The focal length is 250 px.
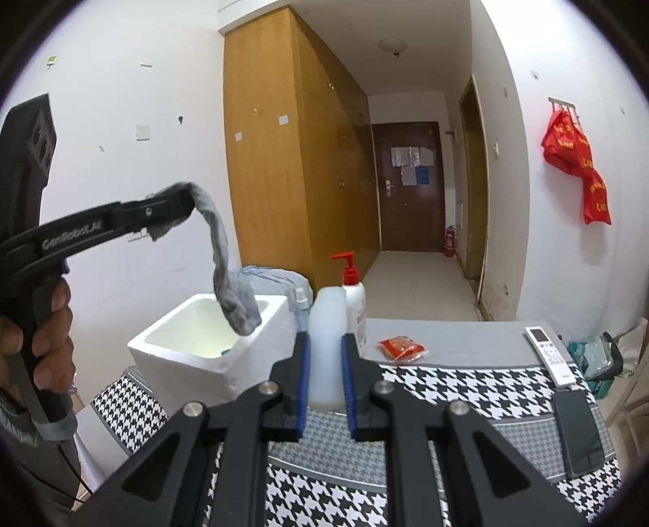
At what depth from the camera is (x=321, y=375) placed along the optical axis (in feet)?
0.37

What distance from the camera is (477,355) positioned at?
39.1cm

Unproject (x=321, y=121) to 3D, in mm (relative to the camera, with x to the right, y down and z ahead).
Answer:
(-23, -1159, 1602)

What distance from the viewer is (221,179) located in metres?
1.52

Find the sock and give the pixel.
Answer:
[231,280]

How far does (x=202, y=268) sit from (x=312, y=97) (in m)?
1.39

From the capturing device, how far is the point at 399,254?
3.68 m

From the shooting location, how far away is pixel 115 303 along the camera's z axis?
88.3 centimetres

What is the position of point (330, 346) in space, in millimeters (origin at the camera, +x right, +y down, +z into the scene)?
(3, 36, 124)

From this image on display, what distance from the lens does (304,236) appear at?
153.6 cm

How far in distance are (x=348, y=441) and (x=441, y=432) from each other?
0.28 metres

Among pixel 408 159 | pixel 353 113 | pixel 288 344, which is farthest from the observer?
pixel 408 159

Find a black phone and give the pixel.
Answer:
(578, 434)

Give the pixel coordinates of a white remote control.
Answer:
(550,357)

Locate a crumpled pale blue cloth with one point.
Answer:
(272, 276)

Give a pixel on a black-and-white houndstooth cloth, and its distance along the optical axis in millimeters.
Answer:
(467, 389), 323 millimeters

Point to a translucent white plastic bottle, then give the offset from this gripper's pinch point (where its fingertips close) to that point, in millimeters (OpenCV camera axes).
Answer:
[329,324], offset (2, -10, 5)

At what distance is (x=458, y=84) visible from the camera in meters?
1.81

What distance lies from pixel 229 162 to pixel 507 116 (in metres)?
1.85

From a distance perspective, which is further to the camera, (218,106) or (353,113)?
(353,113)

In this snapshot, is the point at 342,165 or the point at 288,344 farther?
the point at 342,165

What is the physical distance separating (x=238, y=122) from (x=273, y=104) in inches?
11.51

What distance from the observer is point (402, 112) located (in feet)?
10.05
